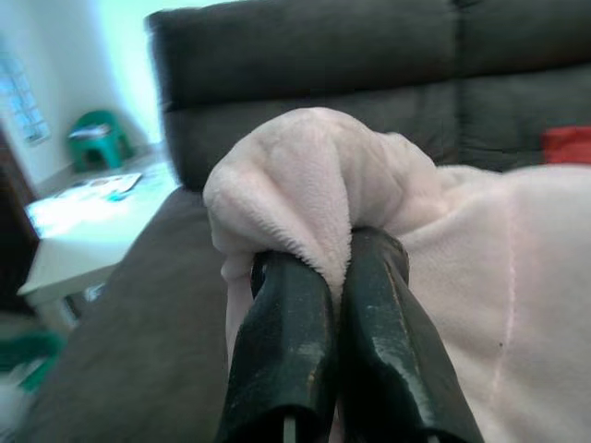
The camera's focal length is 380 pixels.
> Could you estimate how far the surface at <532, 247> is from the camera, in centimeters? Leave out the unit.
10.5
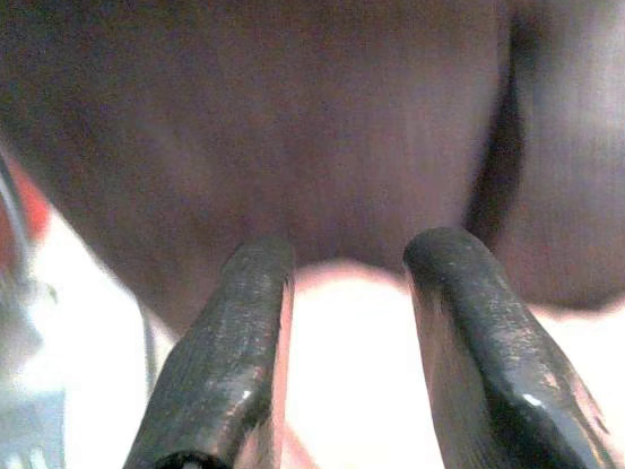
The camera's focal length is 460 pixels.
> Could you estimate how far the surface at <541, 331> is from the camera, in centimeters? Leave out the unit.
6.2
